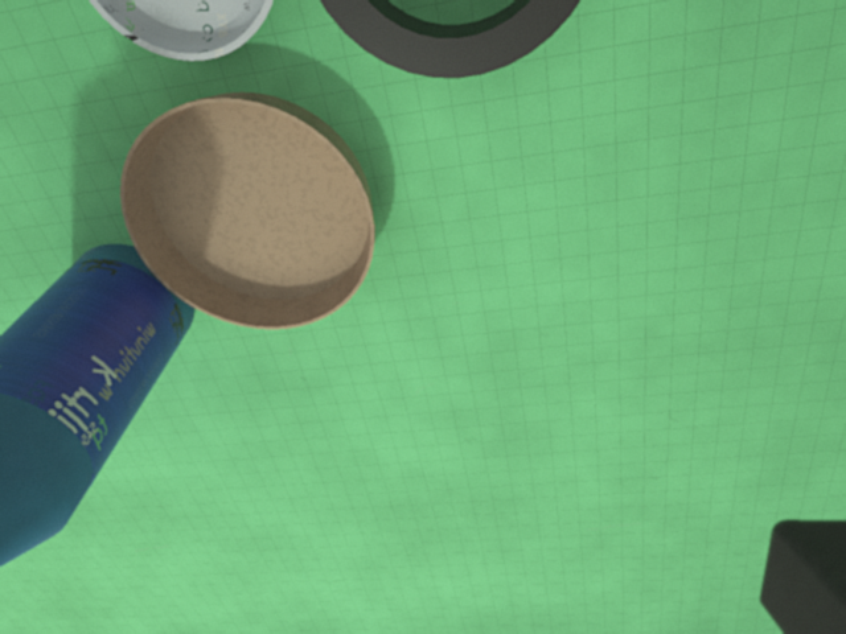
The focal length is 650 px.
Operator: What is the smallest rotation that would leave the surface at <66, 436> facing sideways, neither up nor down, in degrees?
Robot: 0
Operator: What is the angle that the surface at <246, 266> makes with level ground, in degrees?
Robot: 0
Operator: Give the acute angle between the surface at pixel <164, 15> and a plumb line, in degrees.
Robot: 89
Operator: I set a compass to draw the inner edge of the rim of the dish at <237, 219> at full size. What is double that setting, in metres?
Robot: 0.107
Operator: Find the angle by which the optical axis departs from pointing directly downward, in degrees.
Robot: 36
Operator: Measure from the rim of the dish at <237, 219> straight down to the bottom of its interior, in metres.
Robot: 0.019
